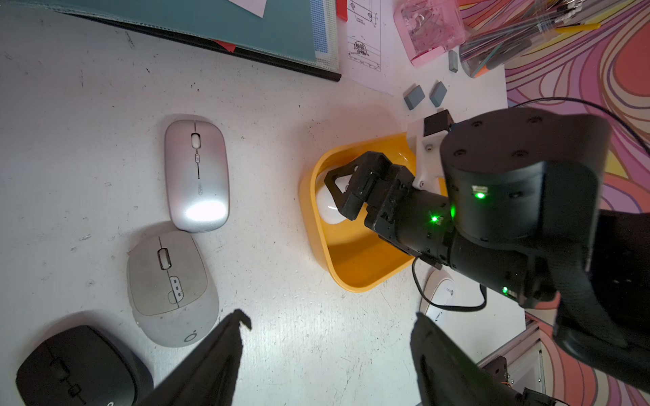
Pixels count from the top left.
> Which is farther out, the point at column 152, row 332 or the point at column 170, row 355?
The point at column 170, row 355.
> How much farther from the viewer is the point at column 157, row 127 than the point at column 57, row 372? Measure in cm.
5.9cm.
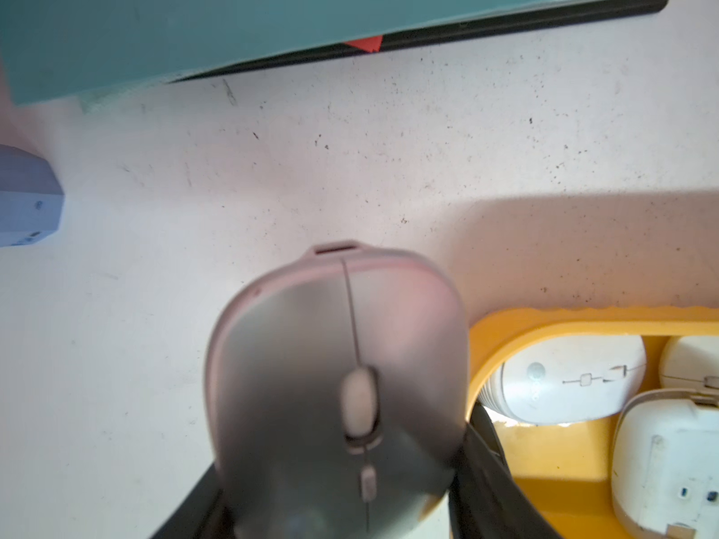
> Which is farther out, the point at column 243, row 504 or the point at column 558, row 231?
The point at column 558, row 231.
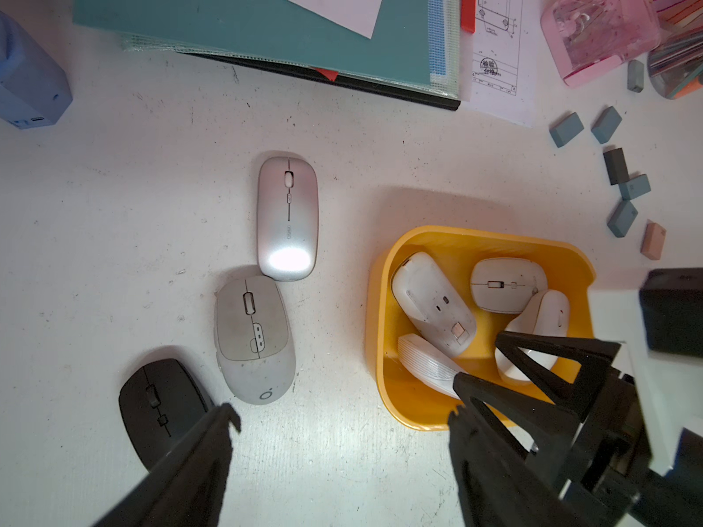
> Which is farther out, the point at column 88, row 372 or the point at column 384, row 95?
The point at column 384, row 95.
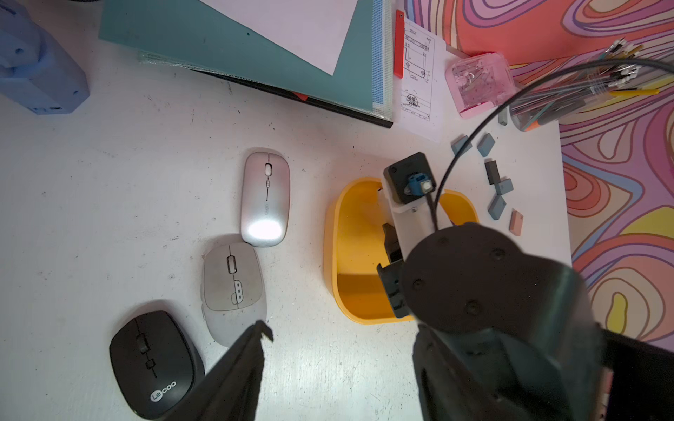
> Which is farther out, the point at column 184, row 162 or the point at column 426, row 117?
The point at column 426, row 117.
